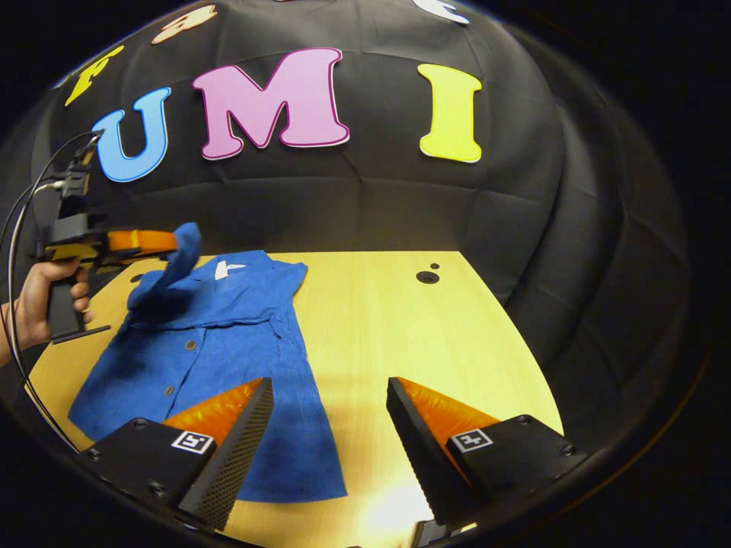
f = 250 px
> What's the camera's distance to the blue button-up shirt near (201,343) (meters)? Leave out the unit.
0.348
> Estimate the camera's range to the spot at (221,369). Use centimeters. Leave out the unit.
31.1
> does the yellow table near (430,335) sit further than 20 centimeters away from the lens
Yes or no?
yes
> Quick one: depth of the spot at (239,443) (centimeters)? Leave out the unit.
6.8
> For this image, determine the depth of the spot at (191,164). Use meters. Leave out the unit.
0.466
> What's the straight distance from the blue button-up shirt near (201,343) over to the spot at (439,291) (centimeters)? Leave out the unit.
50.9
